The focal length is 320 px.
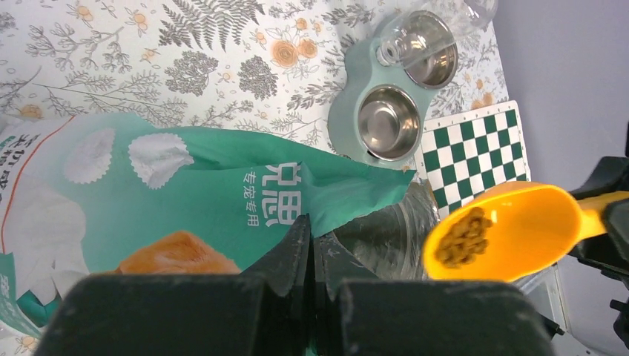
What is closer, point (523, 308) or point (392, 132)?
point (523, 308)

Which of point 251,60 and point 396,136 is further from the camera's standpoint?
point 396,136

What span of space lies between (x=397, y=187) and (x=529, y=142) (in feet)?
2.445

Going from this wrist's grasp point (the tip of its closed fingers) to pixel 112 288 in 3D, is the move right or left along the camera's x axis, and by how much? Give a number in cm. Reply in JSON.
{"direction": "left", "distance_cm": 1.9}

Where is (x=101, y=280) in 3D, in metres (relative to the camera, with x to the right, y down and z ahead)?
(-0.022, 0.010, 0.033)

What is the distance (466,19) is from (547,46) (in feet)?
0.767

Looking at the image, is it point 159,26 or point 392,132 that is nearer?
point 159,26

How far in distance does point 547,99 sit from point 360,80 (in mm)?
466

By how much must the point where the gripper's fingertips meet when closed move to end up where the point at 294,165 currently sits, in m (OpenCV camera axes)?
(-0.009, -0.027, 0.016)

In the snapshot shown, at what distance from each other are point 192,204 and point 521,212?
209 mm

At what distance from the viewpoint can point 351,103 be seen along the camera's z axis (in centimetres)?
48.3

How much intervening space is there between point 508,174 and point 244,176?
0.709 metres

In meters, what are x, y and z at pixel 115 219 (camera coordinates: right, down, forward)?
(-0.126, 0.024, 0.198)

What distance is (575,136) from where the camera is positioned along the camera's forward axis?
2.164 feet

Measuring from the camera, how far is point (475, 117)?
2.168ft

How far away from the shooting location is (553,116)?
2.240 ft

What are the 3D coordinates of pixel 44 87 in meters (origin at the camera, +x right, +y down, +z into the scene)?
(-0.306, -0.105, 0.355)

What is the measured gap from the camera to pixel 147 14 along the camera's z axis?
1.314 feet

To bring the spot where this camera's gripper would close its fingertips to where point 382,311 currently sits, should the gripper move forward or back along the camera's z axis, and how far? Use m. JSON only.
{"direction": "back", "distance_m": 0.118}

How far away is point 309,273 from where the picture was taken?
0.091 m

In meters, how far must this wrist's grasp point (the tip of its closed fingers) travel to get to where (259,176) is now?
0.039

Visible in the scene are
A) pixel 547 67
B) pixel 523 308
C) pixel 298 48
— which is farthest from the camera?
pixel 547 67

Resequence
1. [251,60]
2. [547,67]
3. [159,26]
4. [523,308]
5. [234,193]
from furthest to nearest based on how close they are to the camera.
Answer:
[547,67] → [251,60] → [159,26] → [234,193] → [523,308]

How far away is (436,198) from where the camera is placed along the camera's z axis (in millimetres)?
610

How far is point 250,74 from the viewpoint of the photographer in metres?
0.458

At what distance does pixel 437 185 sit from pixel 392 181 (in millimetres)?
486

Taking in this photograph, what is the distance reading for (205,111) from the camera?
430 mm
